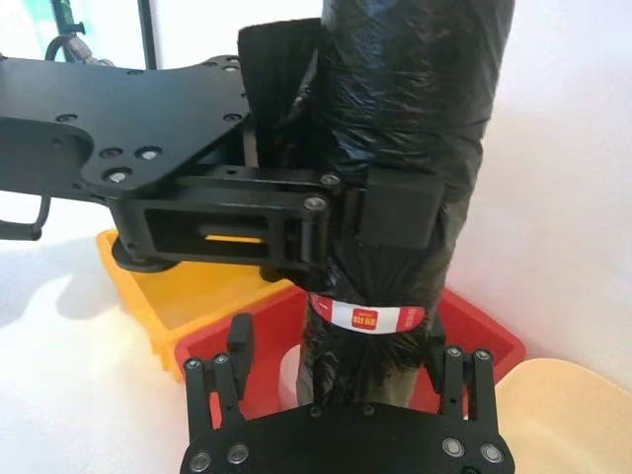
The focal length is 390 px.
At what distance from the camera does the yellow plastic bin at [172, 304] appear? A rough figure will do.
~42 cm
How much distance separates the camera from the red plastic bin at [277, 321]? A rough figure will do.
~36 cm
